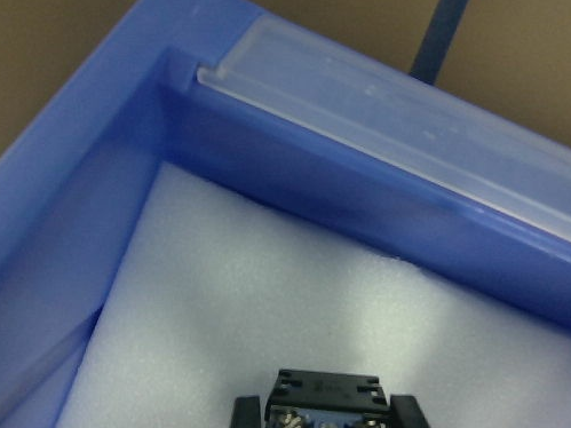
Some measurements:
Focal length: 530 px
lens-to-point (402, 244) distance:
167 millimeters
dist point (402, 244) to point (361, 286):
20 millimeters
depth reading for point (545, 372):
180 millimeters
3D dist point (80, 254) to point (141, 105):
38 millimeters
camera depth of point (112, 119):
110 millimeters
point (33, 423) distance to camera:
150 millimeters
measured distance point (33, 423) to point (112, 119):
96 millimeters
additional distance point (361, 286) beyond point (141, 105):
51 millimeters
